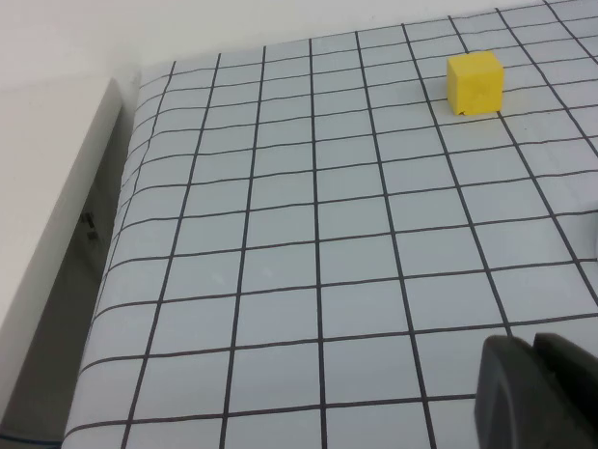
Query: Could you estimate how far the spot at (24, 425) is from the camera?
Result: 45.2 centimetres
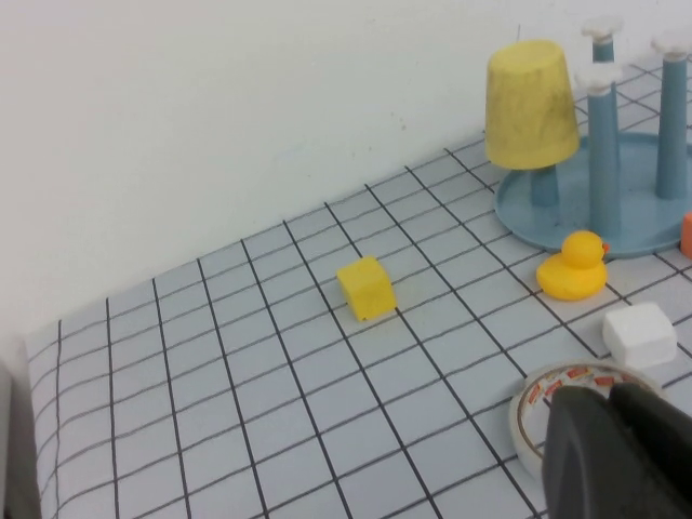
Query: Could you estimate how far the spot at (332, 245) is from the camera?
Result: 64.1 centimetres
